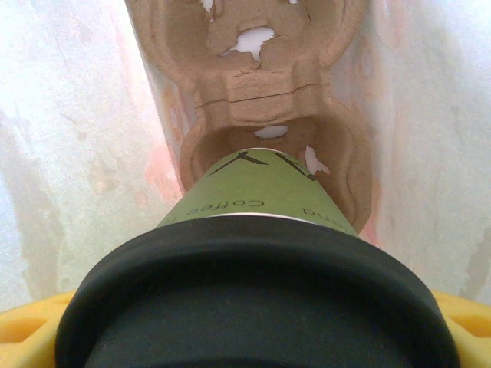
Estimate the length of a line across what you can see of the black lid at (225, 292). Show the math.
Physical size ≈ 7.1 cm
Edges: (77, 292), (429, 292)
Size in pixels = 429 − 77 = 352 px
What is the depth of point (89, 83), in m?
0.181
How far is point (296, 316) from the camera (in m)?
0.049
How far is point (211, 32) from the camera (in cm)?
15.9
